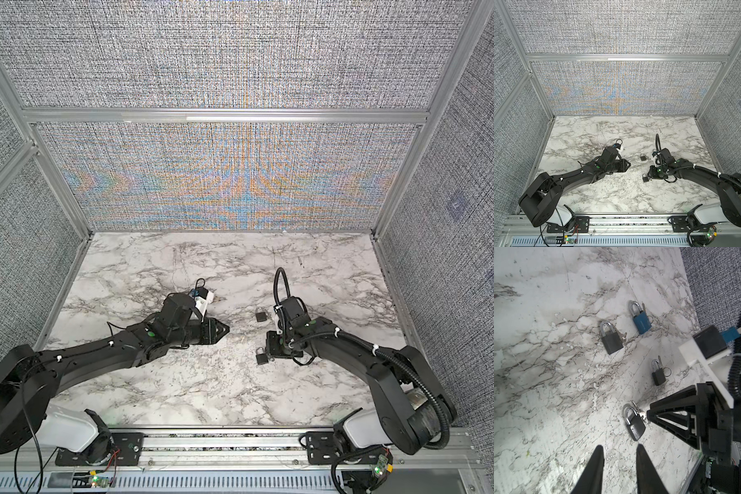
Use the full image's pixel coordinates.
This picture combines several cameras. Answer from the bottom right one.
lateral gap to the key at pixel (642, 414):
4.5 centimetres to the right
fingertips to the small padlock at pixel (635, 425):
14.2 centimetres
the key at pixel (642, 414) distance from viewpoint:
25.8 centimetres
